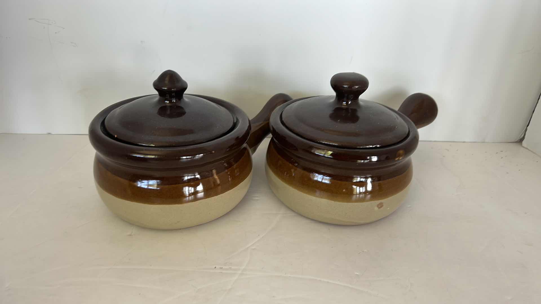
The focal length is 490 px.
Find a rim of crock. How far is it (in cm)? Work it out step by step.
Position in the image: (169, 152)
Opposite edges: (93, 146), (247, 139)
Size in pixels = √((247 - 93)² + (146 - 139)²) = 154 px
Physical size ≈ 11.1 cm
Distance from the camera = focal length · physical size / size in pixels = 490 · 11.1 / 154 = 35.3 cm
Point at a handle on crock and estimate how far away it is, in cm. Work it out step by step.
Position in the image: (264, 120)
Opposite edges: (250, 150), (281, 93)
Size in pixels = √((281 - 250)² + (150 - 93)²) = 65 px
Physical size ≈ 6.3 cm
Distance from the camera = focal length · physical size / size in pixels = 490 · 6.3 / 65 = 47.5 cm
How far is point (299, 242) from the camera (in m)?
0.38
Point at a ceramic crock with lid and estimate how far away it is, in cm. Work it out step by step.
Position in the image: (175, 154)
Opposite edges: (93, 171), (290, 99)
Size in pixels = √((290 - 93)² + (171 - 99)²) = 210 px
Physical size ≈ 15.9 cm
Distance from the camera = focal length · physical size / size in pixels = 490 · 15.9 / 210 = 37.1 cm
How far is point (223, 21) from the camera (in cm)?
49.0
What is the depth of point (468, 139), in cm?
57.3
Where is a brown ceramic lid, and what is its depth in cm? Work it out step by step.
Position in the image: (169, 117)
Opposite edges: (105, 119), (232, 115)
Size in pixels = √((232 - 105)² + (119 - 115)²) = 127 px
Physical size ≈ 9.8 cm
Distance from the camera = focal length · physical size / size in pixels = 490 · 9.8 / 127 = 37.8 cm
